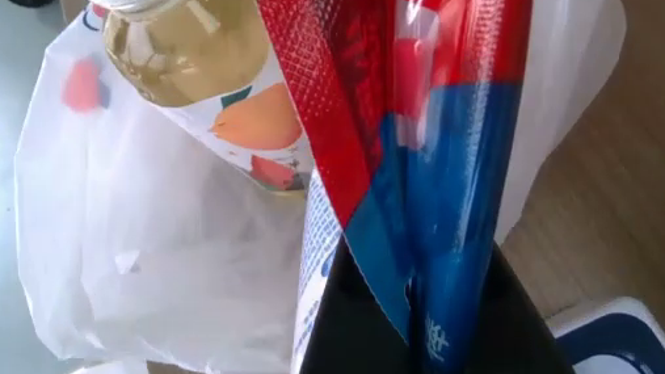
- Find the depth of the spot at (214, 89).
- About 16.9 cm.
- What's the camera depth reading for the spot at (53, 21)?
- About 159.3 cm.
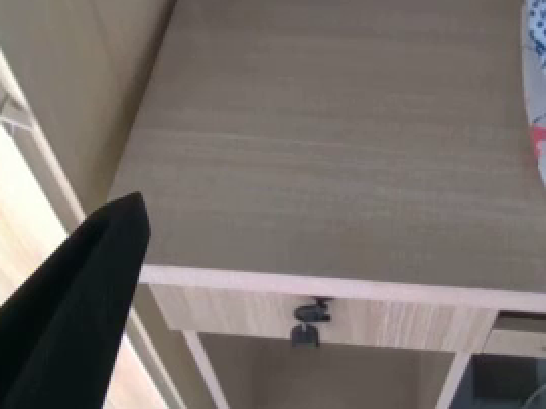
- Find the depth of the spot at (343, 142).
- About 55.4 cm.
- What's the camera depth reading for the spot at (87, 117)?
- About 53.8 cm.
